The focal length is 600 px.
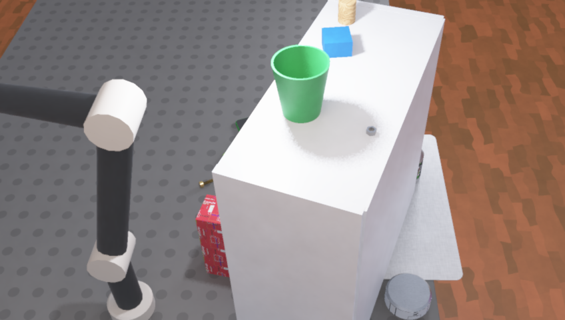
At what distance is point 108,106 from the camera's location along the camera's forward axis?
2.512 ft

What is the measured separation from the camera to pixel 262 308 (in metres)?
0.992

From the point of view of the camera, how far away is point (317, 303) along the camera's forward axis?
2.997 ft

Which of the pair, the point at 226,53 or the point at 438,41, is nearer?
the point at 438,41

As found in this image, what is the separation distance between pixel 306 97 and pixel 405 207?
0.510m

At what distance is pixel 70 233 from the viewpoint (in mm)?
1293

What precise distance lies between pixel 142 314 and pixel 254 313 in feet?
0.765

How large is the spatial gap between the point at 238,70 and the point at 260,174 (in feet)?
3.087

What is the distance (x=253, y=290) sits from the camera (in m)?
0.963

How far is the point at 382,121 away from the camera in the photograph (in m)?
0.851

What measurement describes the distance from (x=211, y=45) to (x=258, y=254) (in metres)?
1.026

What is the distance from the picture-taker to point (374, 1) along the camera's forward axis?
1.918 meters

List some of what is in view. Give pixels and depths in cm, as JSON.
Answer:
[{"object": "cylinder", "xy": [346, 12], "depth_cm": 100.8}, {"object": "block", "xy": [337, 41], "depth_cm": 94.4}, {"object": "cup", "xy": [300, 91], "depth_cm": 80.2}, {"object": "can", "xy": [408, 296], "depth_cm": 111.6}]

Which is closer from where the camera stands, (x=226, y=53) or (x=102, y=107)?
(x=102, y=107)

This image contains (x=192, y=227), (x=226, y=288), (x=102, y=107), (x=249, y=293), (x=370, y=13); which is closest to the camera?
(x=102, y=107)

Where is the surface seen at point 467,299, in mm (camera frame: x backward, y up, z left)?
(-2119, -491, -650)

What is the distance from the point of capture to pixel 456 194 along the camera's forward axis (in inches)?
97.04

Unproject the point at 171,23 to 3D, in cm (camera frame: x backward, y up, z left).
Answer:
(-186.7, 42.4, 34.4)
